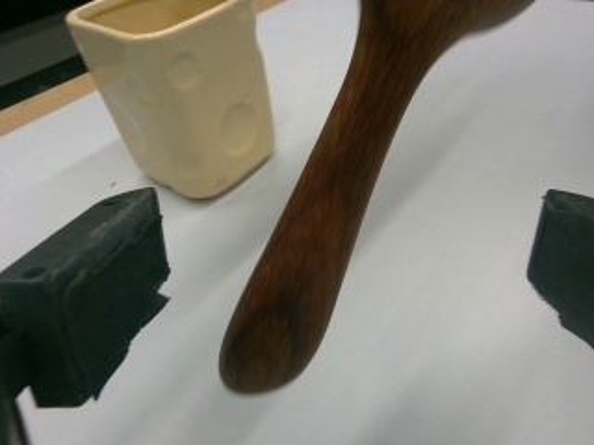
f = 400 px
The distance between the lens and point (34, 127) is 37.0 cm.
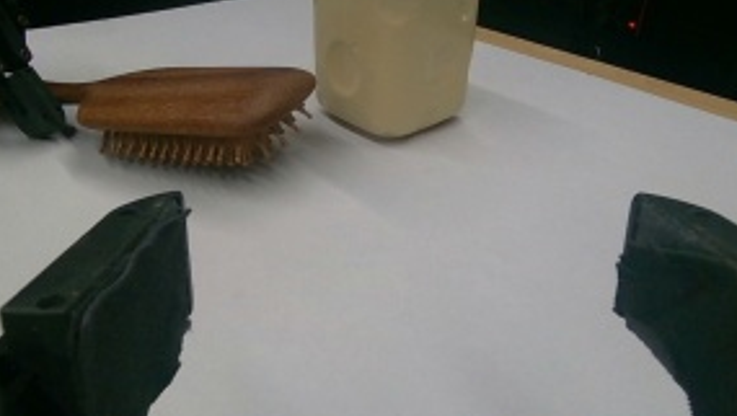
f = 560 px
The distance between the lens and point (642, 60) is 191.8 cm.
